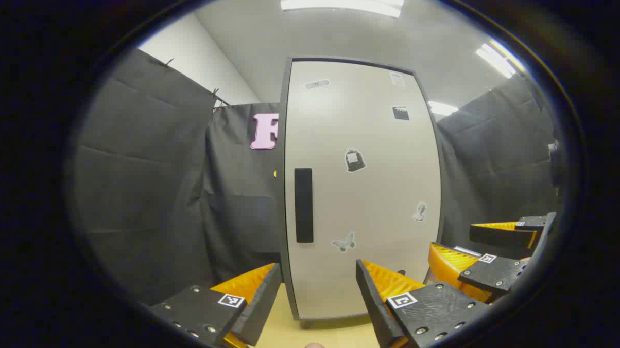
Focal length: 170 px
Q1. In this photo, does the spot at 346,94 lie less than 16 cm from the point the shot was taken from?
A1. no

Q2. Measure the straight-line distance from the spot at 196,230 to the spot at 346,94. Give it in cm. Round it.
A2. 121 cm

Q3. Nearer to camera: the spot at 206,125, or the spot at 321,69?
A3. the spot at 321,69

Q4. Estimate how far the spot at 296,298 lies from the spot at 180,124 in the physical scene. Give it in cm. Round it.
A4. 130 cm

Q5. Could you work out the distance between the spot at 321,69 and the spot at 206,125 in cm? Round it.
A5. 121 cm

Q6. How far off is the spot at 353,249 from whoever took this picture in cm? Round it.
A6. 31 cm

